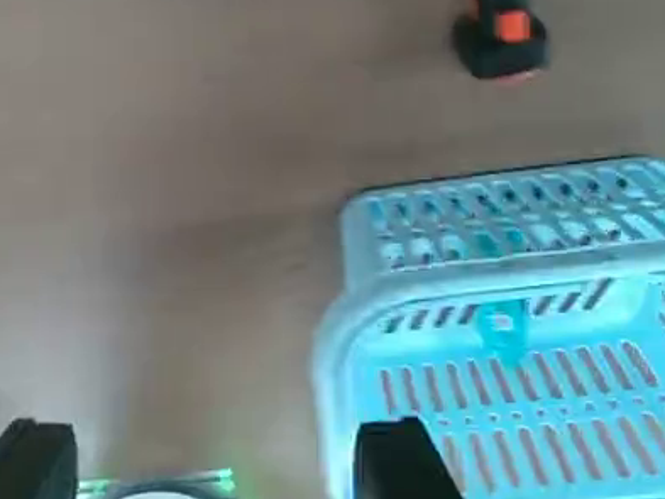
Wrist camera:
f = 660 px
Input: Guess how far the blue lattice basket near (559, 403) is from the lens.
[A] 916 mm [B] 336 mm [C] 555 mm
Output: [C]
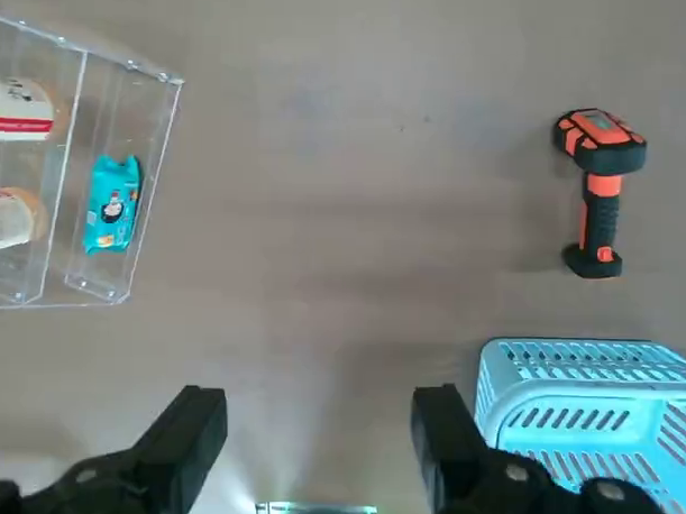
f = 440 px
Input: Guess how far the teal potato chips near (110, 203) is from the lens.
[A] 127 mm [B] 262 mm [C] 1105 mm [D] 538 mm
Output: [D]
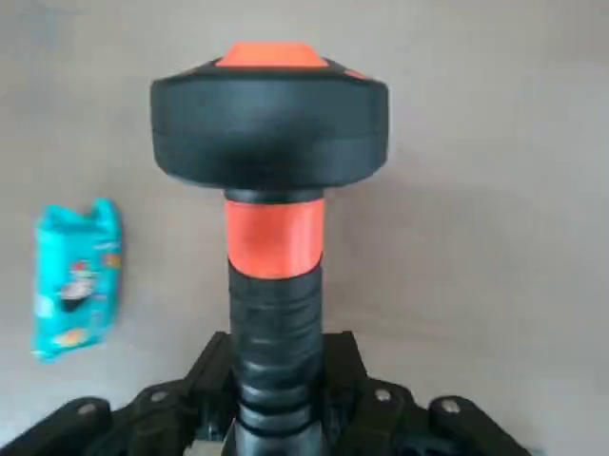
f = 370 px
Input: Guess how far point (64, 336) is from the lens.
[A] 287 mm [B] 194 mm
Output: [A]
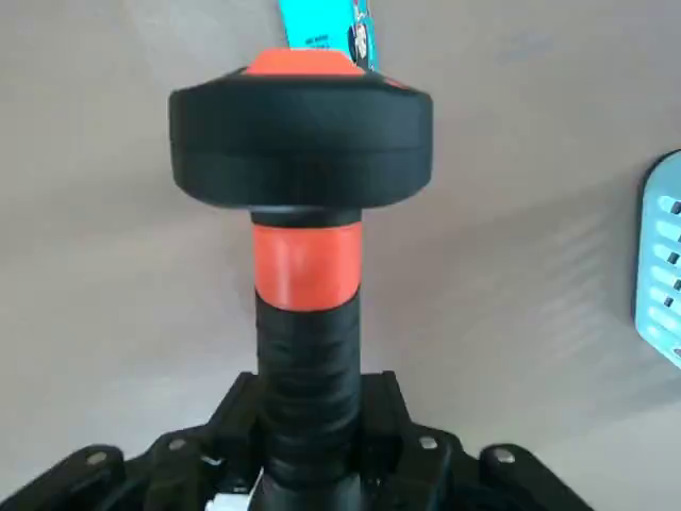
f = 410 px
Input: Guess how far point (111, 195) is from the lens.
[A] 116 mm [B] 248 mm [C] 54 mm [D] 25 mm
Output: [B]
